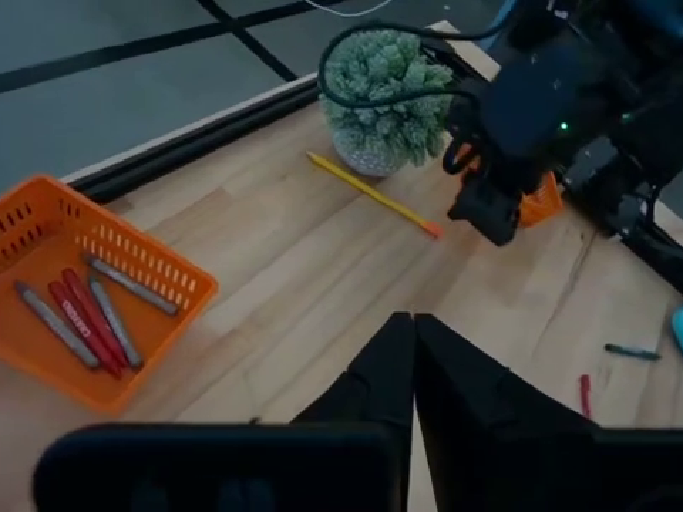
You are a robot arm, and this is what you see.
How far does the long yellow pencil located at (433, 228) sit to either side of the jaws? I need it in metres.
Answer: Right by 0.053 metres.
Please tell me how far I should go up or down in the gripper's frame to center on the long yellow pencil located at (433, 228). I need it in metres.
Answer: Down by 0.093 metres.
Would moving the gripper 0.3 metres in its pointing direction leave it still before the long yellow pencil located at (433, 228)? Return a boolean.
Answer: True
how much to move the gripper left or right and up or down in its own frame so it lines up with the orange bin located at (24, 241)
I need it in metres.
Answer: Left by 0.271 metres / down by 0.046 metres.
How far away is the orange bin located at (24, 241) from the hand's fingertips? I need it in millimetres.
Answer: 354 millimetres.
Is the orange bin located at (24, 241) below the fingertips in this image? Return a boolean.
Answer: False.
